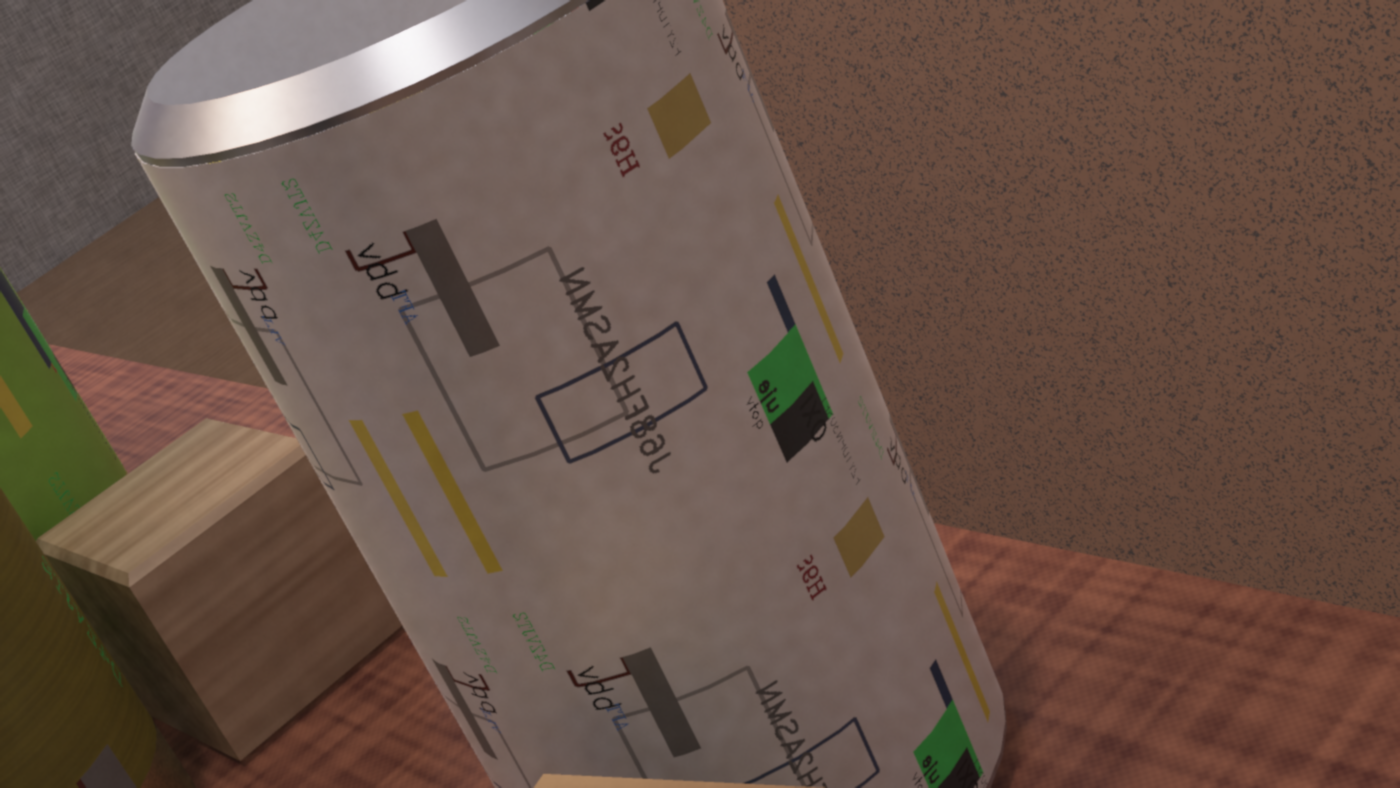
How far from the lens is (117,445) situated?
1.586ft

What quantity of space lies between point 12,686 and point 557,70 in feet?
0.488

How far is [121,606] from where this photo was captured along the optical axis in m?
0.318

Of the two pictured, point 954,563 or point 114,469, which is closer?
point 954,563

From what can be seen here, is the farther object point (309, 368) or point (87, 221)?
point (87, 221)

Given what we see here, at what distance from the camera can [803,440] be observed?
0.212 m

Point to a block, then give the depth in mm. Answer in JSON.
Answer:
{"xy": [223, 584], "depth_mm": 318}

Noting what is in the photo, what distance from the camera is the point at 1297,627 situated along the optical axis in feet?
0.822

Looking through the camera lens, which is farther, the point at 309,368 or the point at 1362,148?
the point at 1362,148

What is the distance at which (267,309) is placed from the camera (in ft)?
0.656

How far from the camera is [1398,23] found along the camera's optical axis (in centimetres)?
55.5

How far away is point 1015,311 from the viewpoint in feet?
2.450

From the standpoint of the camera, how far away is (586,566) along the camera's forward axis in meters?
0.206

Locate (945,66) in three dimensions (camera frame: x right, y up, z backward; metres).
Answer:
(0.089, 0.119, -0.695)

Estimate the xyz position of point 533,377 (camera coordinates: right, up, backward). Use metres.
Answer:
(-0.017, 0.002, -0.196)

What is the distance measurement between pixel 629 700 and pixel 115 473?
187 millimetres

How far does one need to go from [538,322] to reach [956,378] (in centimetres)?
61.7

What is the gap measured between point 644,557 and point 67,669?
0.417 ft
